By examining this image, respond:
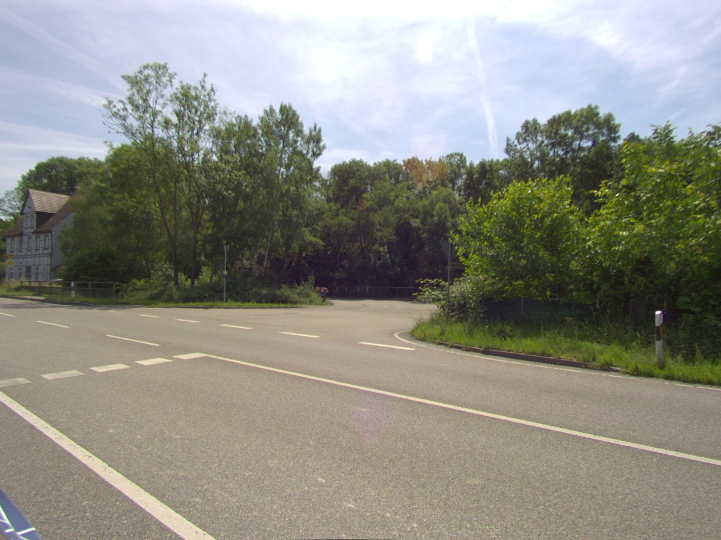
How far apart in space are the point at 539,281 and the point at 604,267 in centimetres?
188

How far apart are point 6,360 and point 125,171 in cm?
3293

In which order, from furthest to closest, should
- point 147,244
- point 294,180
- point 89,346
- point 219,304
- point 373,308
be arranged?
point 147,244
point 294,180
point 373,308
point 219,304
point 89,346

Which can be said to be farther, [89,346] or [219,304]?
[219,304]

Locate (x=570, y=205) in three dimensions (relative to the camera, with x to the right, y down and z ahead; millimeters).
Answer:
(5049, -1512, 11000)

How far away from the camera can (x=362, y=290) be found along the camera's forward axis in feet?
139

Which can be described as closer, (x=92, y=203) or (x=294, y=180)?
(x=294, y=180)

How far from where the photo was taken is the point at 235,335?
38.8 feet

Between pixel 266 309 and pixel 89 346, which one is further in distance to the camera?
pixel 266 309

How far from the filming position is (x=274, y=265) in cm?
4668

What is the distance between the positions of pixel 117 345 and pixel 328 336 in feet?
16.8

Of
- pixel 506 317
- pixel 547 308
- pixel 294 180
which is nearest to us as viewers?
pixel 547 308

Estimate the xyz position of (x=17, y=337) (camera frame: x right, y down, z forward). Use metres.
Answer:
(-8.88, 1.69, 11.35)

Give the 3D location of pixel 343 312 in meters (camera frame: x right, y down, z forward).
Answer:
(-1.01, 2.40, 26.34)

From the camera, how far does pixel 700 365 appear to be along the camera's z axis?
809 centimetres

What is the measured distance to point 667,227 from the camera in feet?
37.1

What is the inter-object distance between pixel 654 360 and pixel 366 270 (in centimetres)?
3662

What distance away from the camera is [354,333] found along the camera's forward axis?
13625mm

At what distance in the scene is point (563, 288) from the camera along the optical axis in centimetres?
1312

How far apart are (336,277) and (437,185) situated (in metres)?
17.8

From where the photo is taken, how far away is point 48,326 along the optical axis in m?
14.1

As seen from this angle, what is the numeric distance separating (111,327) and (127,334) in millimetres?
2403

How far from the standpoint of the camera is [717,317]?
9.07 meters
